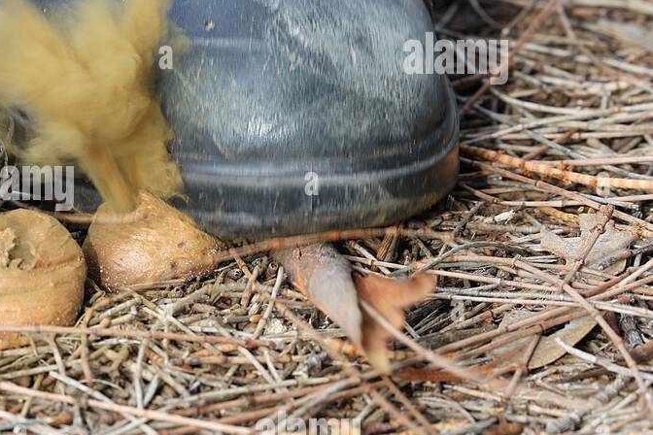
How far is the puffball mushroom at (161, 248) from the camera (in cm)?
92.0
